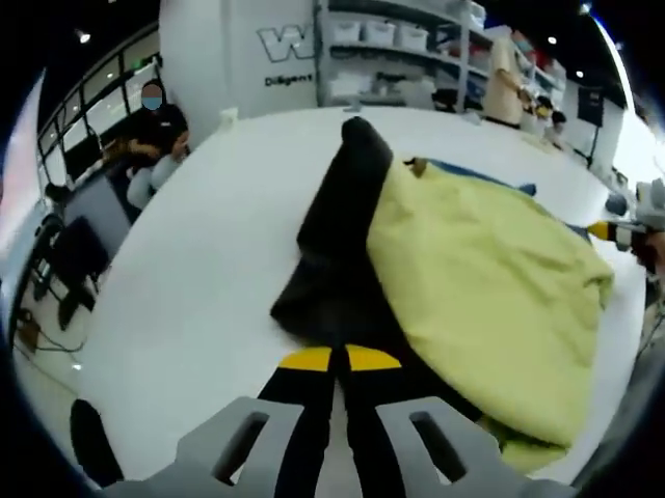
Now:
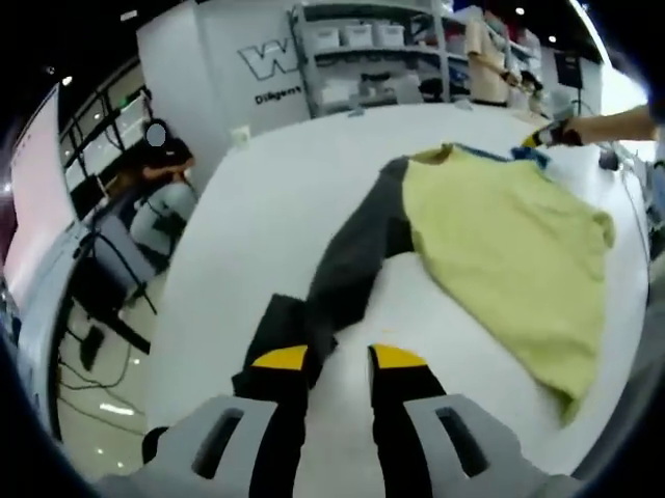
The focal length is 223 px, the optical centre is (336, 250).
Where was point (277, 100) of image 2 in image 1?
[287, 85]
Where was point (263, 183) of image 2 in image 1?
[225, 172]
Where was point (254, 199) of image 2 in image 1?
[208, 190]
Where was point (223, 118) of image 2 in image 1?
[230, 96]
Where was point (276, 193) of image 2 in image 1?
[230, 187]
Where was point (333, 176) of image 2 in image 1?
[291, 176]
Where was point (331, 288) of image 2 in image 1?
moved
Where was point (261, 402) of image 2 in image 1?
on the gripper
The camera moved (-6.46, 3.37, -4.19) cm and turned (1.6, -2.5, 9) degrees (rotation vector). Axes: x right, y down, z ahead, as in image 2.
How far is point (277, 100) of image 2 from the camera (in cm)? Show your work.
Same point in image 1: (287, 85)
Lens distortion: too large to triangulate
Estimated depth: about 200.5 cm
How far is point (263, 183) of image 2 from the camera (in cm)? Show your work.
Same point in image 1: (225, 172)
Lens distortion: too large to triangulate
Estimated depth: about 41.7 cm
